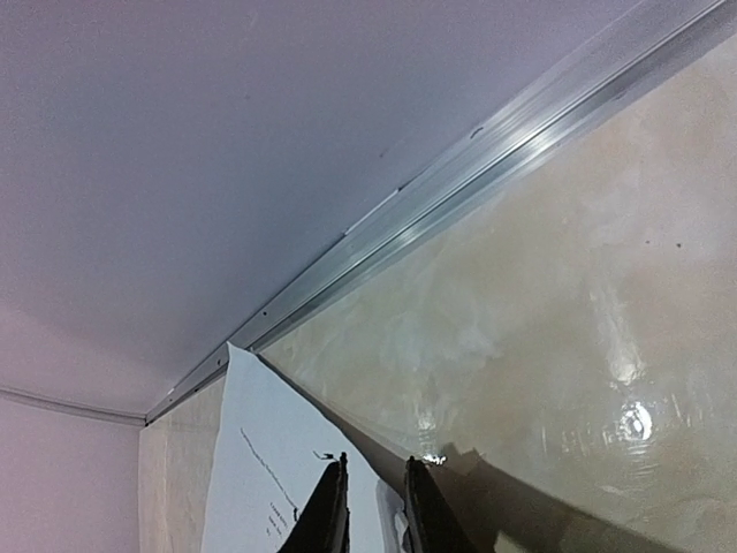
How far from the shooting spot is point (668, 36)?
0.073 metres

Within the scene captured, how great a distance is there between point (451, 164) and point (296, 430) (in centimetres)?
13.0

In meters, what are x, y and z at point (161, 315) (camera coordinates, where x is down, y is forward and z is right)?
(0.032, 0.284, -0.167)

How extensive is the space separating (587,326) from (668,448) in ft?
0.109

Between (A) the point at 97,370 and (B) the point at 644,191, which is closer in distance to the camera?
(B) the point at 644,191

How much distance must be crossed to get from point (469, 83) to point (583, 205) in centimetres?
6.6

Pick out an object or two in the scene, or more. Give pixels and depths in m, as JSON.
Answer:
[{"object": "glossy marbled table", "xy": [553, 324], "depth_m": 0.086}, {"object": "loose sheet", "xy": [259, 462], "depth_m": 0.188}]

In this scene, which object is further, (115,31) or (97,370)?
(97,370)

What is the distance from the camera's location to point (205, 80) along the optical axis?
0.117 m

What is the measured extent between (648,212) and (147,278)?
0.263 meters

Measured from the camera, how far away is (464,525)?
88 mm

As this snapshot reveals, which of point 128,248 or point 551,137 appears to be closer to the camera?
point 551,137

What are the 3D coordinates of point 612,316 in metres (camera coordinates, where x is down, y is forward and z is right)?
(0.009, 0.074, 0.053)

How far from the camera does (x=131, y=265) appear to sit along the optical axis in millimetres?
217

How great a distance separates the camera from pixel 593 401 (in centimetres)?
7.3

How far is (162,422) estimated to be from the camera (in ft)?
1.577

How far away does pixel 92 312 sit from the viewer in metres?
0.275

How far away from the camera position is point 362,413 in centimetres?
13.6
